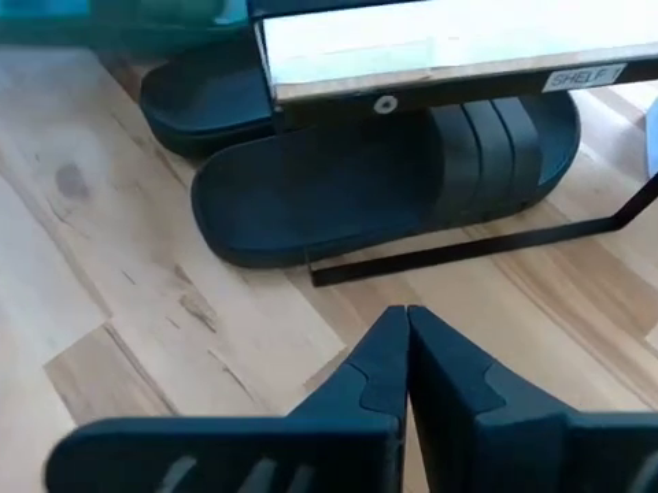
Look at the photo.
<question>Estimate the distance between the camera and the point at (306, 338).
[A] 113.7 cm
[B] 12.2 cm
[C] 54.0 cm
[D] 25.6 cm</question>
<answer>[D] 25.6 cm</answer>
<question>Which is nearest the camera out of the point at (451, 158) and the point at (136, 243)?
[A] the point at (451, 158)
[B] the point at (136, 243)</question>
<answer>[A] the point at (451, 158)</answer>
<question>Depth-wise, the point at (472, 125) or the point at (428, 429): which comes first?
[A] the point at (472, 125)
[B] the point at (428, 429)</question>
<answer>[B] the point at (428, 429)</answer>
<question>Which is the far one, the point at (551, 145) or the point at (377, 396)?
[A] the point at (377, 396)
[B] the point at (551, 145)</question>
<answer>[B] the point at (551, 145)</answer>
<question>Report the point-to-point distance between the point at (551, 145) and the point at (472, 125).
[A] 1.8 cm
[B] 7.2 cm
[C] 4.6 cm
[D] 2.9 cm</question>
<answer>[B] 7.2 cm</answer>
<question>In three-dimensional space, how far apart are the point at (377, 396) and the point at (451, 158)?
[A] 9.2 cm
[B] 28.3 cm
[C] 19.5 cm
[D] 13.4 cm</question>
<answer>[C] 19.5 cm</answer>
<question>If you stretched a string from the point at (306, 338) straight to the point at (428, 429), how long would it be?
[A] 27.9 cm
[B] 17.9 cm</question>
<answer>[B] 17.9 cm</answer>
